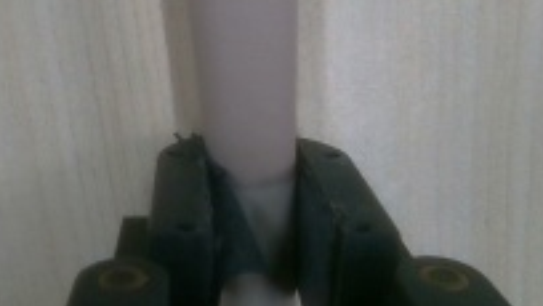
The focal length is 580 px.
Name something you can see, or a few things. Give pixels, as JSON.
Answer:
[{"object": "handle", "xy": [235, 1]}]

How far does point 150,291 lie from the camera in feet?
0.222

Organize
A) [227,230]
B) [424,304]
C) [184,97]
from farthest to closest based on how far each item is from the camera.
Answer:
[184,97]
[227,230]
[424,304]

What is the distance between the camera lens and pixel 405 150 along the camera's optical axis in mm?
123

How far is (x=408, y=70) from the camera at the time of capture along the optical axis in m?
0.119

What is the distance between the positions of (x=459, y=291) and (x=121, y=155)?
0.066m

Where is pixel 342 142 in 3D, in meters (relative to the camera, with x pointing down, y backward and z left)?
(-0.002, -0.120, -0.014)

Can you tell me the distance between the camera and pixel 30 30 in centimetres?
10.2

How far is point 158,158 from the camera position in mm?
108

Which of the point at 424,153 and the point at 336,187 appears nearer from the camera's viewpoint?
the point at 336,187

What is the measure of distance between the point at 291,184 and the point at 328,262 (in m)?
0.017

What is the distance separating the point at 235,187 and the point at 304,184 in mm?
11

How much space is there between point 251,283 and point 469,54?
0.214ft

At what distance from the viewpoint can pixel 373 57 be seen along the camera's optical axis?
4.62 inches

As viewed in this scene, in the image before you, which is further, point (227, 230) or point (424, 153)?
point (424, 153)

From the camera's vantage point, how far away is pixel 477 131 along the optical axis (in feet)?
0.411

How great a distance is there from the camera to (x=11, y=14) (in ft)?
0.332

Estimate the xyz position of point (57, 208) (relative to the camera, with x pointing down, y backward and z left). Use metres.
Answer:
(0.011, -0.110, 0.043)
